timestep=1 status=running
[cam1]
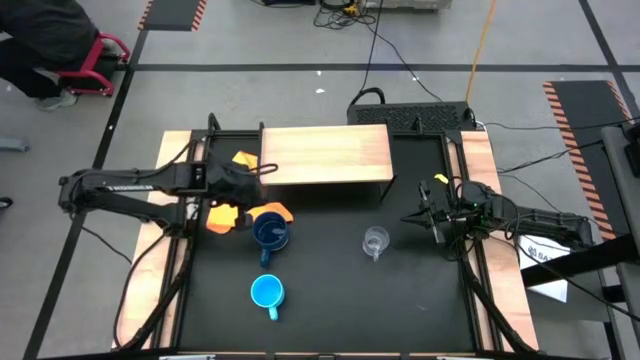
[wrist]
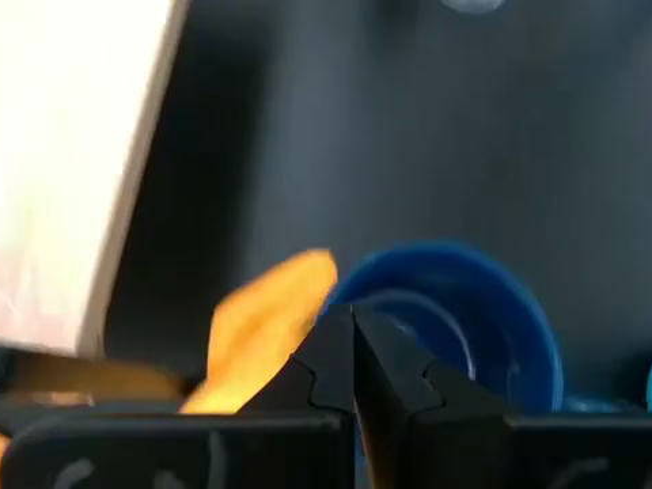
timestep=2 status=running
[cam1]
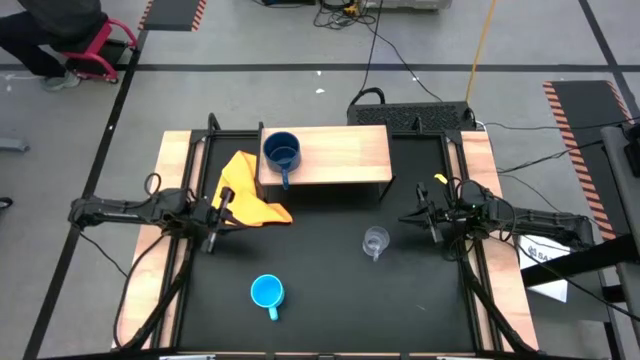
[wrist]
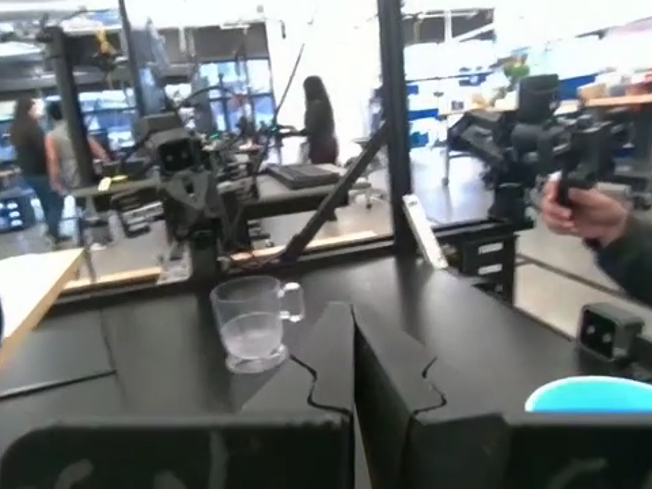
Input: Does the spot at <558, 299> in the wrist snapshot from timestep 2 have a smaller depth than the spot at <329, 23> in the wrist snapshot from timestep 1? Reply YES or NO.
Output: NO.
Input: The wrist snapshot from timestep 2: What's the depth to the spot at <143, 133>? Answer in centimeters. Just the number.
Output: 60.0
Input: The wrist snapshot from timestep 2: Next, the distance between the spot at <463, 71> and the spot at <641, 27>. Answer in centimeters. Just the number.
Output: 159.1
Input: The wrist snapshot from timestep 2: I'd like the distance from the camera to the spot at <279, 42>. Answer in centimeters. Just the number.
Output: 456.6
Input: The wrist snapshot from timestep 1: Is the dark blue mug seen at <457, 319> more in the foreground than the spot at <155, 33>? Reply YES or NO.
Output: NO.
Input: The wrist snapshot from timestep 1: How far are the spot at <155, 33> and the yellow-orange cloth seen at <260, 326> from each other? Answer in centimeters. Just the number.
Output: 15.2
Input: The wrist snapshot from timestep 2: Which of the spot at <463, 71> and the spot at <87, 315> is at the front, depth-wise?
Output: spot at <87, 315>
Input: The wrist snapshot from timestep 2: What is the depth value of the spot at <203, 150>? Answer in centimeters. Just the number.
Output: 58.8
